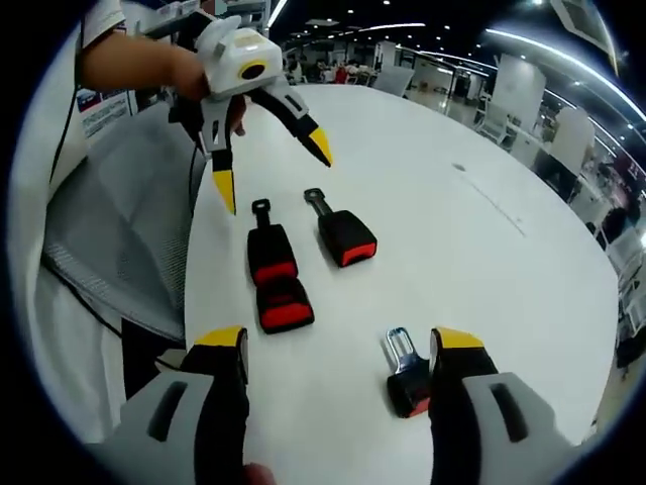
- Of the spot at 287,114 and the spot at 249,178, which one is farther from the camera?
- Farther: the spot at 249,178
- Hey, which is nearer the camera, the spot at 408,207 or the spot at 317,142?
- It's the spot at 317,142.
- What distance separates the spot at 317,142 from the spot at 509,264 in millimeters?
- I get 363 millimetres.
- Estimate the distance between the camera and the spot at 509,264. (Unit: millimeters)
- 273 millimetres from the camera.
- From the viewpoint of this shot, is the spot at 487,239 under 500 millimetres away?
- Yes.
